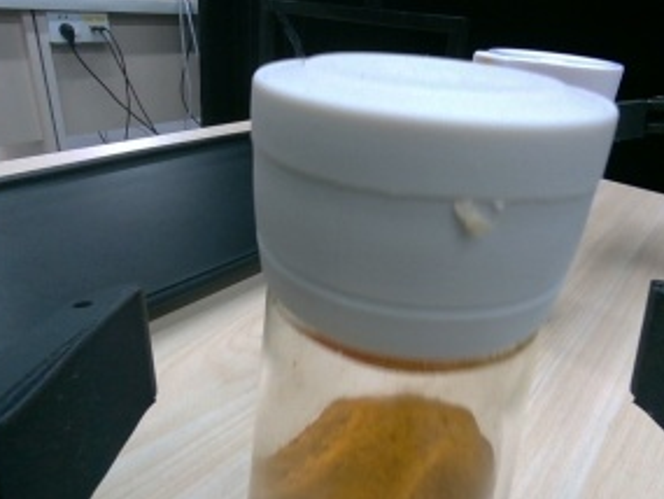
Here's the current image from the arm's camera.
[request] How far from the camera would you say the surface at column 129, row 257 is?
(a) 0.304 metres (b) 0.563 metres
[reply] (a) 0.304 metres
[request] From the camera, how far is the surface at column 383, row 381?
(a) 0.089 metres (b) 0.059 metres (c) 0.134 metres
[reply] (a) 0.089 metres
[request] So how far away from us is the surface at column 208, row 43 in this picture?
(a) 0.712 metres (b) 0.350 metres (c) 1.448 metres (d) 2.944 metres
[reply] (c) 1.448 metres
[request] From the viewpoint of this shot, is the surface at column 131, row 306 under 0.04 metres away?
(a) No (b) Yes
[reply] (a) No
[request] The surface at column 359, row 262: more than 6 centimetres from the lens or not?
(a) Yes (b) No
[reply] (a) Yes
